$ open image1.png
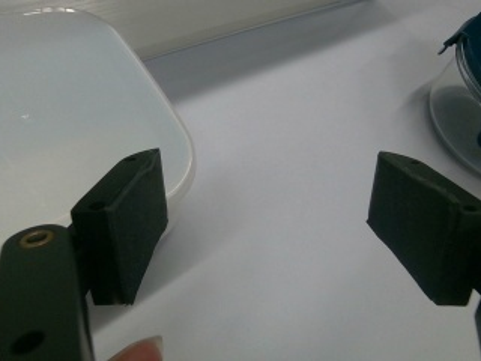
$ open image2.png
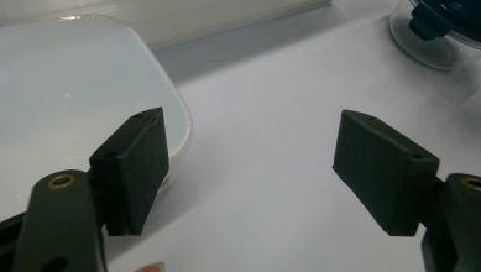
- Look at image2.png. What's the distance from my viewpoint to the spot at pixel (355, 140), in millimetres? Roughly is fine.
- Approximately 96 mm
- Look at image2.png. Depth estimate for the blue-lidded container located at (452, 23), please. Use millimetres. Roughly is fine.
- Approximately 324 mm
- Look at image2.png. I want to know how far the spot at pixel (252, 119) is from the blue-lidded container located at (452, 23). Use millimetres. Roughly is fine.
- Approximately 279 mm
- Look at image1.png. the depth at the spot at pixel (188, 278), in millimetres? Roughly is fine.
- Approximately 179 mm
